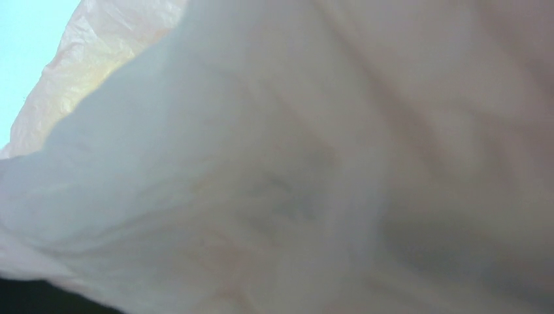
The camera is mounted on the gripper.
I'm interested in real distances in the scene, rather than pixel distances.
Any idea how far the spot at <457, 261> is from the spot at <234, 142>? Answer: 17.3 cm
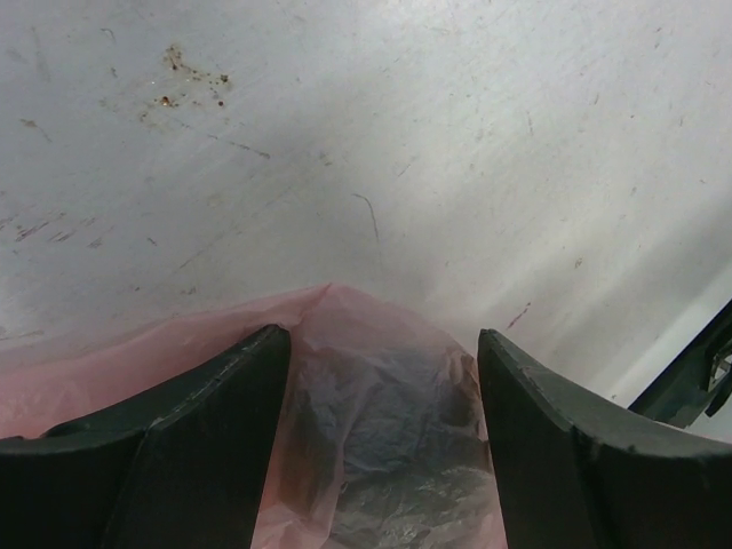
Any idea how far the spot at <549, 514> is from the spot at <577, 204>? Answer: 15.9 cm
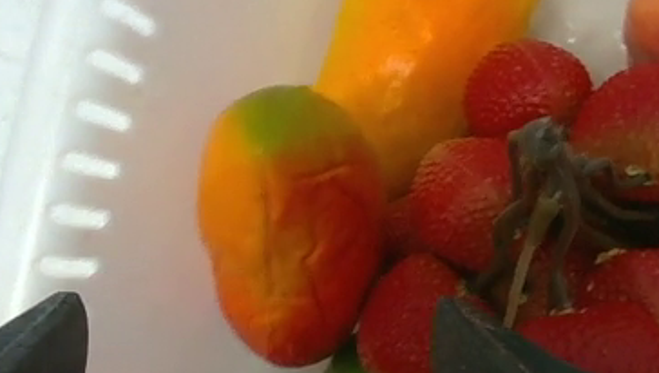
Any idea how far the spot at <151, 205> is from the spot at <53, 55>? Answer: 4.4 cm
